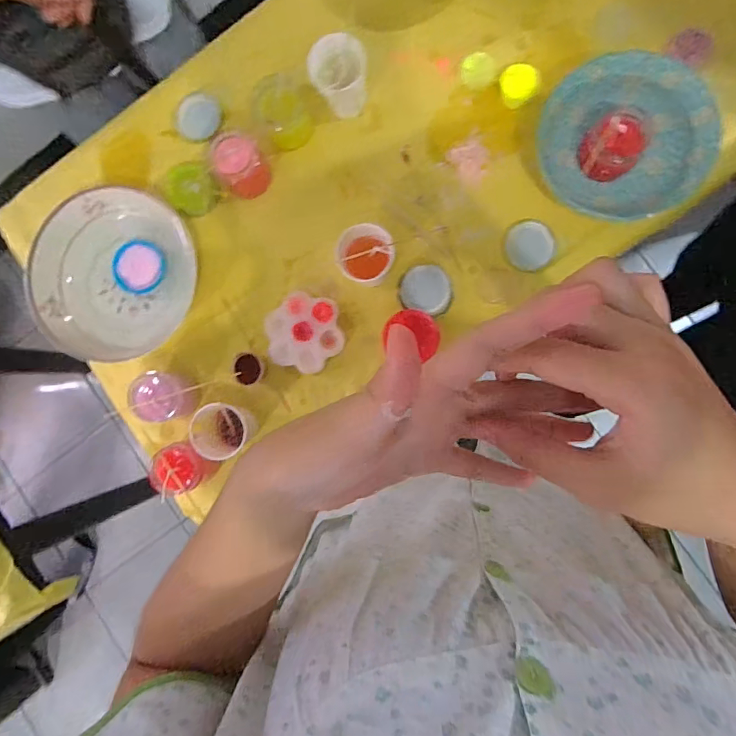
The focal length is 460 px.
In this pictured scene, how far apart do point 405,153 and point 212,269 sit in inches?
13.21

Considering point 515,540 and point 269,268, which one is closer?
point 515,540

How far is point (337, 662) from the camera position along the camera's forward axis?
0.737 ft

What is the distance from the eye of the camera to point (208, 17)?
4.196ft

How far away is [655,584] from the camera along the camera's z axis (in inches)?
10.53

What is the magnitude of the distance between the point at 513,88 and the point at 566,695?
719 mm

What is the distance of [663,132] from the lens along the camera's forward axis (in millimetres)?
579

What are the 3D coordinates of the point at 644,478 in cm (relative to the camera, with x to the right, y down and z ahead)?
(10.8, 4.3, 18.0)

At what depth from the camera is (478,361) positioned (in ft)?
0.629

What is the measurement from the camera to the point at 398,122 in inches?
26.07

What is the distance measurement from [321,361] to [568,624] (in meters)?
0.486

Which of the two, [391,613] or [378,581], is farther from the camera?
[378,581]

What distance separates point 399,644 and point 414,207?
0.586m

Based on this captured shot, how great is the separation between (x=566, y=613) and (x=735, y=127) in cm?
74.2

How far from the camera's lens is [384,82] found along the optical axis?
0.649 meters

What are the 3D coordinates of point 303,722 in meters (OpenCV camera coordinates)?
(-0.029, 0.160, 0.208)

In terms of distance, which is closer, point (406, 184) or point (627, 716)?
point (627, 716)

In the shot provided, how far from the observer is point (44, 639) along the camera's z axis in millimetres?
1688

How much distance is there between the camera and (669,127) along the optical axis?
57.7cm

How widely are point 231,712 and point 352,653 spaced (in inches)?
3.51

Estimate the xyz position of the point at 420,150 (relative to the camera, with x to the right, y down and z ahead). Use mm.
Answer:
(76, -316, 668)

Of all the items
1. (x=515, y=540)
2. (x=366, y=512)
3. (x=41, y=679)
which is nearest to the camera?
(x=515, y=540)

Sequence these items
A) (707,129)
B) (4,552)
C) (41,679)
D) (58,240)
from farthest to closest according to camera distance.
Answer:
1. (41,679)
2. (4,552)
3. (58,240)
4. (707,129)
